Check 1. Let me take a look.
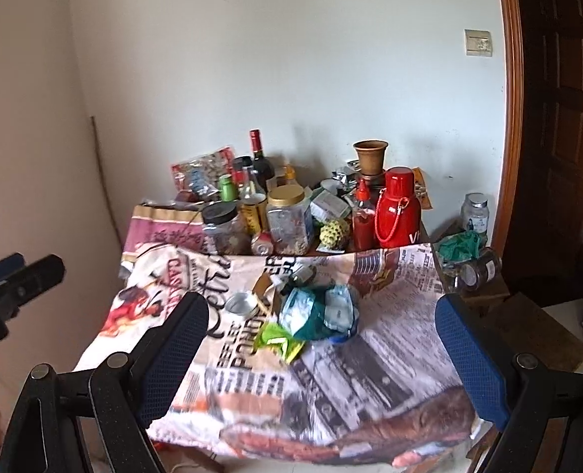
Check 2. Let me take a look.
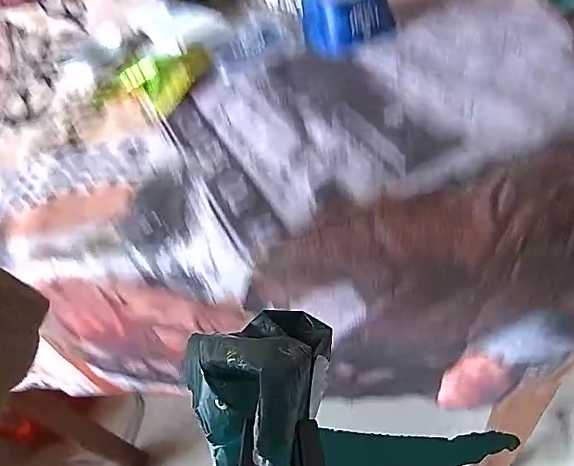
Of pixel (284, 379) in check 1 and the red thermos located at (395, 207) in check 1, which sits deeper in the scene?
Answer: The red thermos located at (395, 207) in check 1
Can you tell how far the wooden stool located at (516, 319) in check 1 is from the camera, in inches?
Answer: 27.6 inches
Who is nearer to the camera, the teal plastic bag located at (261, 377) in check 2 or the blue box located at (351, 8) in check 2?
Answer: The teal plastic bag
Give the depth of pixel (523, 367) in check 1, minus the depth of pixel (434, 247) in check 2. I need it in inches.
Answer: -6.4 inches
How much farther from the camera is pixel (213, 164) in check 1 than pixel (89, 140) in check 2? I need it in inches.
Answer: 24.1 inches
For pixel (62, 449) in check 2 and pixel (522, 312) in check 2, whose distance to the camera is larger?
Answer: Pixel (62, 449) in check 2
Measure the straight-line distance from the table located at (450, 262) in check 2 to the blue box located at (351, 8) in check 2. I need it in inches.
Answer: 7.9 inches
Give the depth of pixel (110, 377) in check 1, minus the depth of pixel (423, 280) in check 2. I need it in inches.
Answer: -6.8 inches
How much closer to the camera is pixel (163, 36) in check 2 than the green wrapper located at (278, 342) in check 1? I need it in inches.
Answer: 3.3 inches
